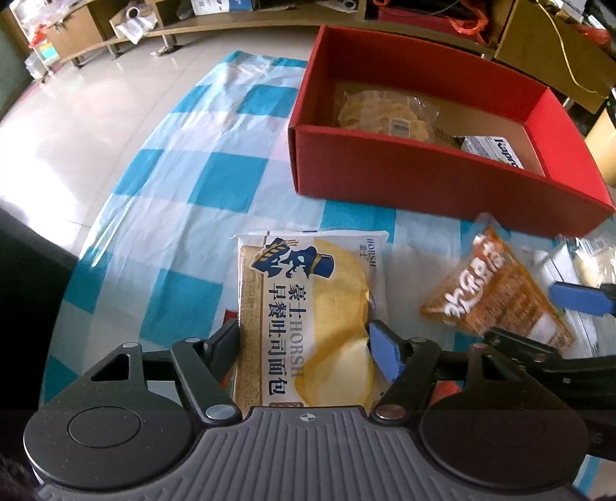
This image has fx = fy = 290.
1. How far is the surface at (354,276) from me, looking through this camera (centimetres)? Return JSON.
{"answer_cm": 14.9}
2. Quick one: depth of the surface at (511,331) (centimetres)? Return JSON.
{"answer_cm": 14.4}
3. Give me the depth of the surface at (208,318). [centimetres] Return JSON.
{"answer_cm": 18.7}
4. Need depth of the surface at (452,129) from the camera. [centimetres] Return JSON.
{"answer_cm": 25.1}
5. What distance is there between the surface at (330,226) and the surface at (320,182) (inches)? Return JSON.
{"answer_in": 1.3}
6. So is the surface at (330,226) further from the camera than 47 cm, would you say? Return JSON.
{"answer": false}
